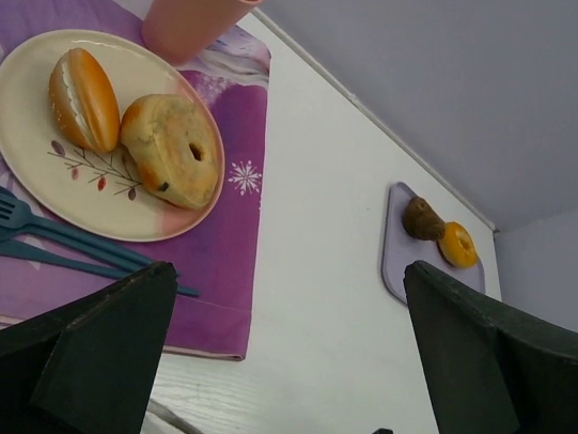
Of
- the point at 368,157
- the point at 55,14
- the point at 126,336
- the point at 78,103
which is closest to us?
the point at 126,336

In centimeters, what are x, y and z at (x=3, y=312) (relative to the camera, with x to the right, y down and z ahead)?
(-19.3, 6.5, 28.7)

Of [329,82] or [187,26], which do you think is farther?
[329,82]

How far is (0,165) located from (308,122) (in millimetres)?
397

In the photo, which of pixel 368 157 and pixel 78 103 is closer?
pixel 78 103

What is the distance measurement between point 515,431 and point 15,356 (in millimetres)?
87

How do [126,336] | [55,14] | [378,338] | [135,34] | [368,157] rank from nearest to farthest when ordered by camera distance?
[126,336] → [55,14] → [135,34] → [378,338] → [368,157]

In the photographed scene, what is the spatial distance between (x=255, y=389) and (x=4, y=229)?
0.824ft

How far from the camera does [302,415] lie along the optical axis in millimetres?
426

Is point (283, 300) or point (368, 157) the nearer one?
point (283, 300)

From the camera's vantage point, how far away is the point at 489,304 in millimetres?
97

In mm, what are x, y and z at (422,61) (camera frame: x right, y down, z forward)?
(220, -255, 679)

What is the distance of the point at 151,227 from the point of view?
37.6cm

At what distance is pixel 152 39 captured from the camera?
44.3cm

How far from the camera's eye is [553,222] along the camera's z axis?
0.93 meters

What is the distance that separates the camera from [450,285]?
0.11 metres

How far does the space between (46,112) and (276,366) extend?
31.0 cm

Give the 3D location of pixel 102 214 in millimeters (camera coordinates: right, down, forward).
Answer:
(-154, -2, 350)

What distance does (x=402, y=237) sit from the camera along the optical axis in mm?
673

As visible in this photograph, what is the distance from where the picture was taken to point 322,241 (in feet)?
1.77

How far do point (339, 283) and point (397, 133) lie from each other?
39.8 cm

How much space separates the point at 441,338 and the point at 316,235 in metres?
0.43

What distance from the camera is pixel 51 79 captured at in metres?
0.33
